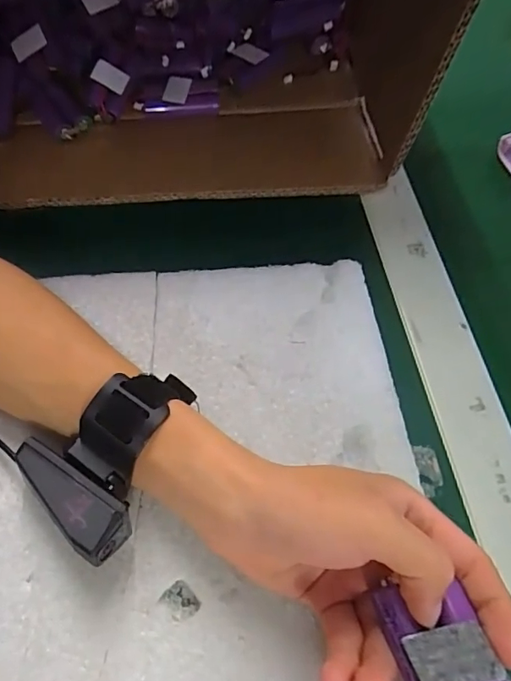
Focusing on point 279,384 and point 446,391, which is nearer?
point 279,384

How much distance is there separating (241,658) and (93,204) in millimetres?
326

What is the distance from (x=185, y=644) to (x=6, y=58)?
0.46 m

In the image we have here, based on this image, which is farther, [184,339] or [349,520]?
[184,339]

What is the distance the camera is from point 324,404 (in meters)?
0.31

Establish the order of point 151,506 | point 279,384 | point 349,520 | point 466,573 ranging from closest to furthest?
1. point 349,520
2. point 466,573
3. point 151,506
4. point 279,384

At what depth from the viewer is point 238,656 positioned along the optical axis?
0.763 ft

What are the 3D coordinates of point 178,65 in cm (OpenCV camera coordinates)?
(-8.0, -24.5, 44.4)

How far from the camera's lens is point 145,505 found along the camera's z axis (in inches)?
10.26

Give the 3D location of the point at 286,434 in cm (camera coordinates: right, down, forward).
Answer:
(1.1, 5.7, 29.7)

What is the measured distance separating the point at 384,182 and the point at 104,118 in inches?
9.36

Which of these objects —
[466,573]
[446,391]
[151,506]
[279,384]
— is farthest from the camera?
[446,391]

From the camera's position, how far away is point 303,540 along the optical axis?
0.20 meters

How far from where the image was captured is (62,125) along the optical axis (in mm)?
393

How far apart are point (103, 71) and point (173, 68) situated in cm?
6.7

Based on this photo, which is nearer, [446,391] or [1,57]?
[446,391]

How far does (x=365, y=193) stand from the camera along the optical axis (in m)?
0.42

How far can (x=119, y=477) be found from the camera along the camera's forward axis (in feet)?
0.75

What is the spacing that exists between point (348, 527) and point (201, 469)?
6.4cm

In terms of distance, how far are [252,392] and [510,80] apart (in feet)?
4.59

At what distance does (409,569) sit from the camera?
0.20m

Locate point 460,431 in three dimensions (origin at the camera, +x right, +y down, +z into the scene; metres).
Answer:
(0.112, 0.057, 0.330)

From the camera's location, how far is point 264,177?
0.40 m
